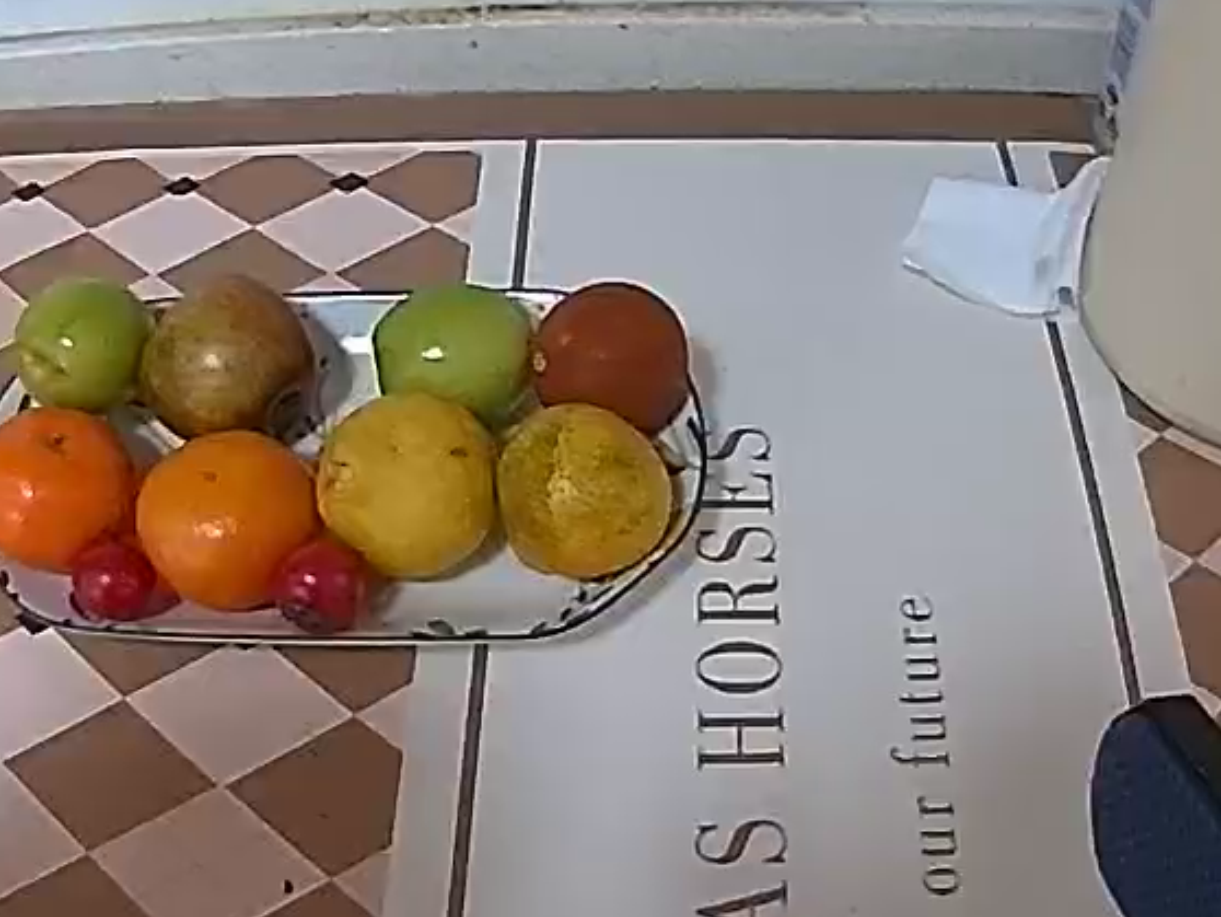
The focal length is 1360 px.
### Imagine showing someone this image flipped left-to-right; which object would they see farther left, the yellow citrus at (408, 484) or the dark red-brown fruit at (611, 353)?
The dark red-brown fruit

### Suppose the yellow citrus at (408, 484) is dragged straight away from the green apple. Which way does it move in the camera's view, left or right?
Right

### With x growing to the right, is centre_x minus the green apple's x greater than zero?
Yes

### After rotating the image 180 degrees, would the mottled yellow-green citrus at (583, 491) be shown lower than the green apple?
No

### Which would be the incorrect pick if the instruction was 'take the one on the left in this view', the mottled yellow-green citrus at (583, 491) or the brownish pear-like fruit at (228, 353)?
The mottled yellow-green citrus

